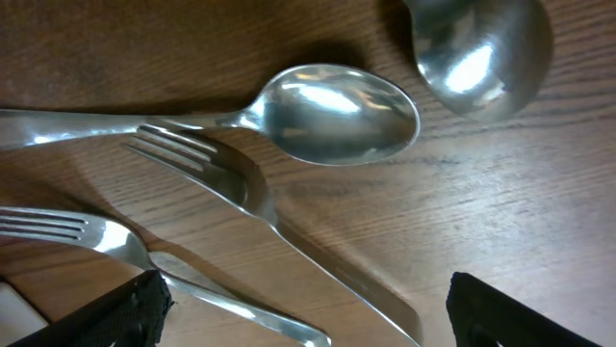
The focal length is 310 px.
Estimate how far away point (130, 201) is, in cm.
15.7
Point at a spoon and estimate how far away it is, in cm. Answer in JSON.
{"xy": [482, 39], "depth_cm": 11.5}
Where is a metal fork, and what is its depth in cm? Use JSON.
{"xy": [87, 230], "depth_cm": 16.1}
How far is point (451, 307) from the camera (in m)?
0.093
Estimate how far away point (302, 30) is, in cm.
11.8
